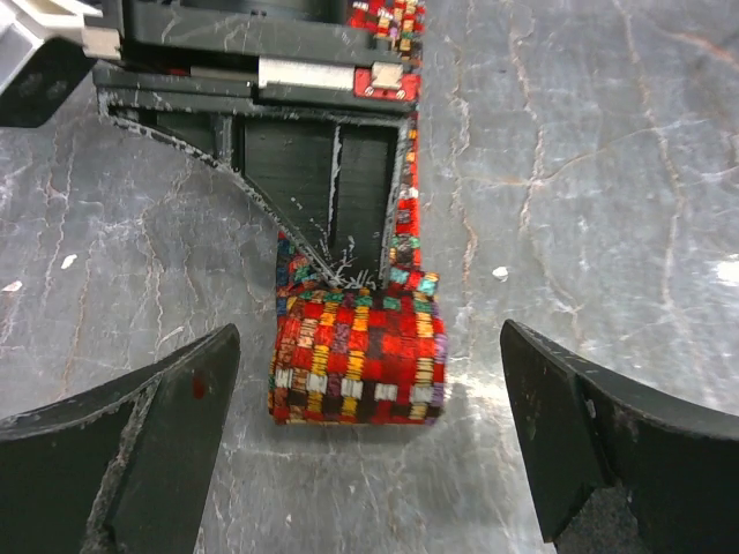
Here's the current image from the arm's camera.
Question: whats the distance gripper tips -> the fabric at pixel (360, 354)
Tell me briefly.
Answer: Distance from the claw tips to the fabric at pixel (360, 354) is estimated at 0.007 m.

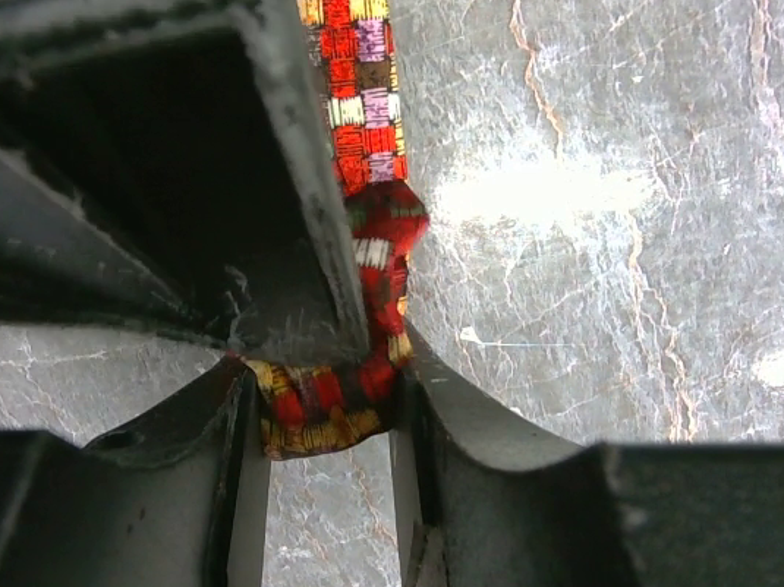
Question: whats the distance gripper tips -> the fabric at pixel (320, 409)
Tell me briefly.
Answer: Distance from the claw tips to the fabric at pixel (320, 409) is estimated at 0.037 m.

